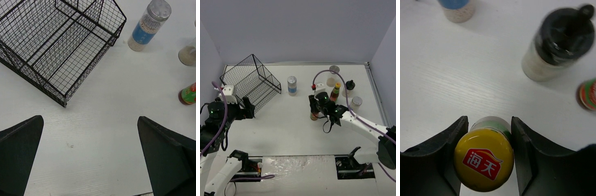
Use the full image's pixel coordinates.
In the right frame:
What's the distance from my viewpoint to the yellow-capped sauce bottle located at (483, 159)?
Answer:
about 8.2 cm
What's farther from the viewpoint: the black-capped shaker located at (560, 40) or the surface at (463, 81)?
Answer:
the surface at (463, 81)
More than 34 cm between the camera and the surface at (439, 127)? Write 1 for yes and 0 for no.
Answer:
0
Tell me how much more distant the surface at (532, 65) is than the surface at (550, 64).
Answer:
about 4.1 cm
how far the surface at (550, 64) from the yellow-capped sauce bottle located at (483, 159)
Answer:
about 15.2 cm
Which lies at the greater depth: the surface at (457, 186) or the surface at (444, 90)?
Answer:
the surface at (444, 90)
What's the depth to the surface at (470, 80)?
Answer:
about 27.8 cm
